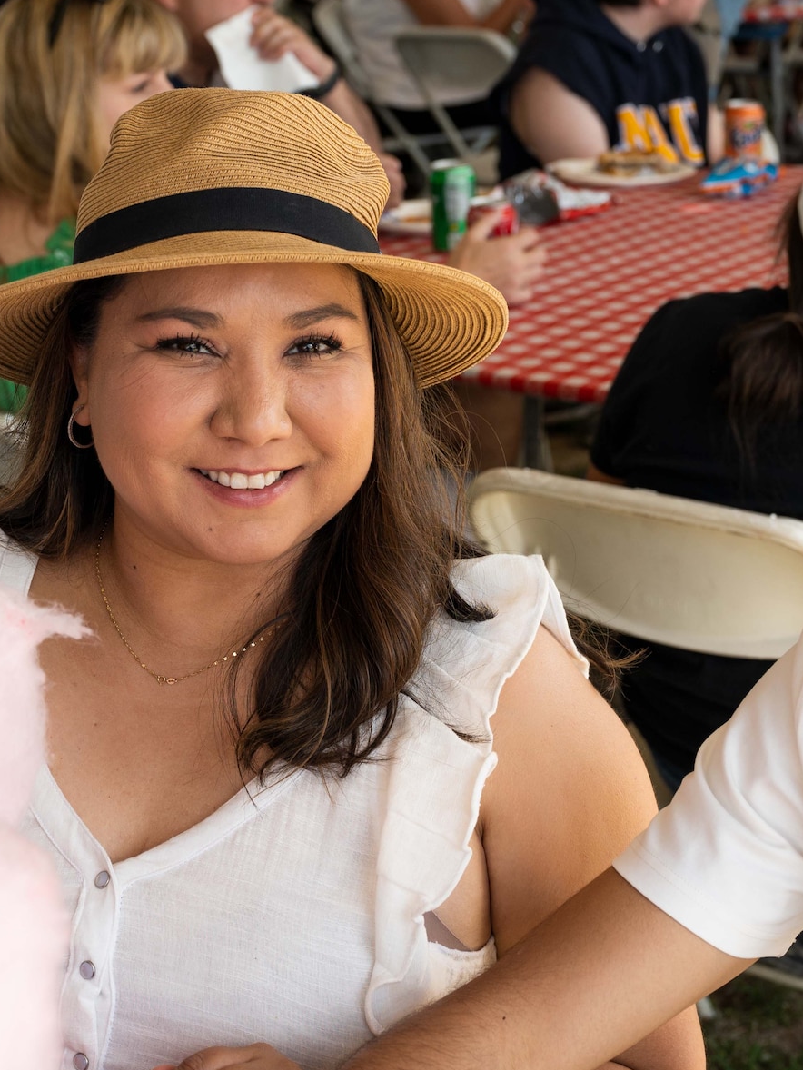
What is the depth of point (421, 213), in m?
4.30
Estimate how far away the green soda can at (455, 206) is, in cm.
401.6
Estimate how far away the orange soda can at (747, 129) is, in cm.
485.9
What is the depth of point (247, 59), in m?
5.08
